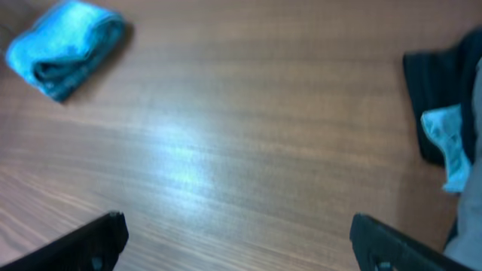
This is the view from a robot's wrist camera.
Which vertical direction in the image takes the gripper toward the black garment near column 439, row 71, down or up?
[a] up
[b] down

a

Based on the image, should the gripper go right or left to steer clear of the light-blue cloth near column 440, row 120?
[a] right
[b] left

b

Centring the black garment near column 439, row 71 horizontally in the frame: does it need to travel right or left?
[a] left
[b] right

a

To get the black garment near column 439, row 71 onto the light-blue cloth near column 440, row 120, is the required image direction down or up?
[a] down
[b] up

a

